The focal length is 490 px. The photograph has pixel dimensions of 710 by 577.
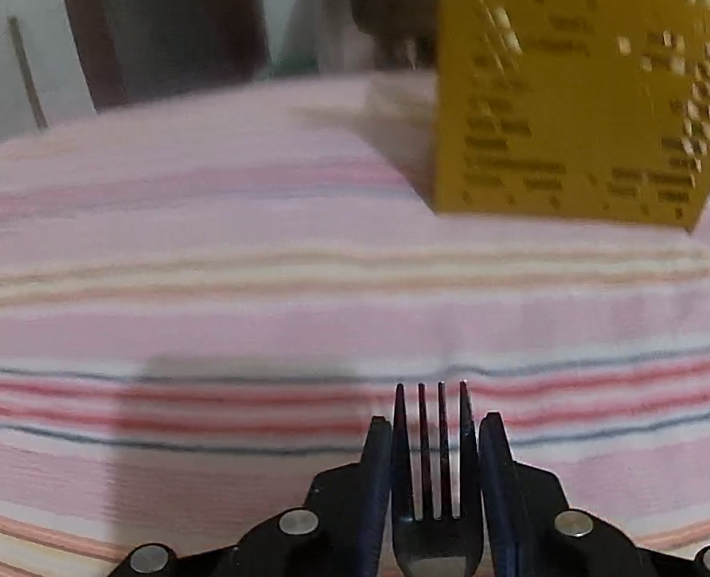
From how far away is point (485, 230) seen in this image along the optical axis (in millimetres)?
234

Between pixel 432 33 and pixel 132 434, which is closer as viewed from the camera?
pixel 132 434

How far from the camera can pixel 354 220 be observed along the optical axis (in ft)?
0.800

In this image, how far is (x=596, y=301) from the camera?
19.4 cm

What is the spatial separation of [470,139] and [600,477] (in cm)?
15.6

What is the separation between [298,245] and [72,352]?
0.121 metres

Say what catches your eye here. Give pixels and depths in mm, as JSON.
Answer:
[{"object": "fork", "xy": [438, 547], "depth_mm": 97}, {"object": "yellow slotted utensil holder", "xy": [584, 107], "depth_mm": 191}]

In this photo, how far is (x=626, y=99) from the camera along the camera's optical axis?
0.183m

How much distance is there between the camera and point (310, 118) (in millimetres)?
318

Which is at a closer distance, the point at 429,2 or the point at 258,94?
the point at 258,94

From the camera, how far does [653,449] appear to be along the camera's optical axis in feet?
0.475

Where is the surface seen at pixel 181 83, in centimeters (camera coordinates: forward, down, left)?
(148.1, -68.2, 60.0)

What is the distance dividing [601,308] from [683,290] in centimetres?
4.8

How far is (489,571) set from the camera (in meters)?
0.127

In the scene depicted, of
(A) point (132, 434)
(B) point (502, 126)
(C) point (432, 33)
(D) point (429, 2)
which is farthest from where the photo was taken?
(C) point (432, 33)

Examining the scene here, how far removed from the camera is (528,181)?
22.6 cm

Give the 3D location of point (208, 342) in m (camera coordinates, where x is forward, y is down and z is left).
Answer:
(0.200, 0.022, 0.062)

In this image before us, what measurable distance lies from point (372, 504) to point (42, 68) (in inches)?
73.91
